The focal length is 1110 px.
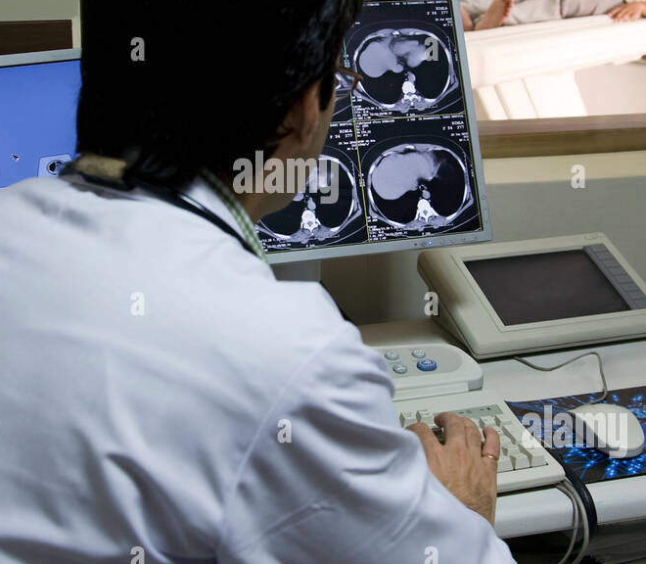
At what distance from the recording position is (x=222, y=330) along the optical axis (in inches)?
32.0

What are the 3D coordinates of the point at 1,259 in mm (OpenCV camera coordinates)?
(-257, -18, 880)

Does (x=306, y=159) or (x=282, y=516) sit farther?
(x=306, y=159)

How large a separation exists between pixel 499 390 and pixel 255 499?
89 centimetres

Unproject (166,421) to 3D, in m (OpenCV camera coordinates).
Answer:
(-0.11, 0.10, 0.80)

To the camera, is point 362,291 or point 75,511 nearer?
point 75,511

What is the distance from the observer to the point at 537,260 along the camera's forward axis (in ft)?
6.29

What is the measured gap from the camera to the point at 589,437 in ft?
4.98

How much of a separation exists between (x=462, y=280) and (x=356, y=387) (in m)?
1.01

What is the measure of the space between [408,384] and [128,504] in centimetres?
88

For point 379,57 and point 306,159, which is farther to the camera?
point 379,57

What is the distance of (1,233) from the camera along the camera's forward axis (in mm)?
901

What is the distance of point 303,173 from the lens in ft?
3.70

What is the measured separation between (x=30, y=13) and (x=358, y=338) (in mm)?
1140

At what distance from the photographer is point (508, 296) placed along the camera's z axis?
186cm

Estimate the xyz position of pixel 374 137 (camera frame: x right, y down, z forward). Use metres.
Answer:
(0.08, -0.23, 1.74)

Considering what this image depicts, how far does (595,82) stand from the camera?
2345 mm

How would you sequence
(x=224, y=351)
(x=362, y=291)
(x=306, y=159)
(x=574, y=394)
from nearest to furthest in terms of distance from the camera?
(x=224, y=351), (x=306, y=159), (x=574, y=394), (x=362, y=291)

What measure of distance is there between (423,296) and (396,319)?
0.28ft

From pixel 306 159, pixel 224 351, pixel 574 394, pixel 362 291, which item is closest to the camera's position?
pixel 224 351

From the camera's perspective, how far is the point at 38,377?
2.69ft

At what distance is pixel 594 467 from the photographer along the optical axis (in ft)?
4.80

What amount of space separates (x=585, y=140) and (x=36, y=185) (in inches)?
60.9
